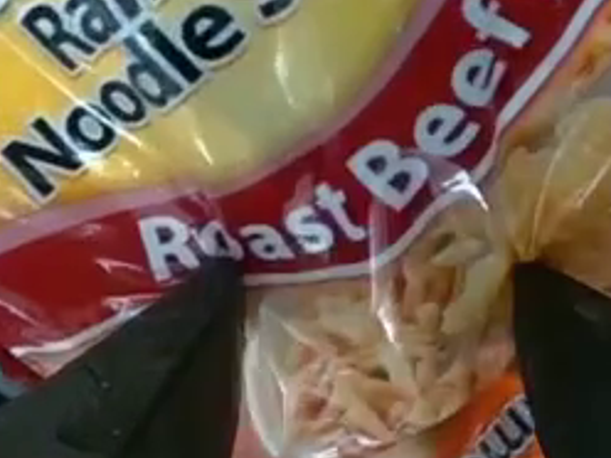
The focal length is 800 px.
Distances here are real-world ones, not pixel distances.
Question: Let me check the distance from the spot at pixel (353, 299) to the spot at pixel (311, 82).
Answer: 3.0 cm

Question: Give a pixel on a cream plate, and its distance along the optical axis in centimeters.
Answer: Not in view

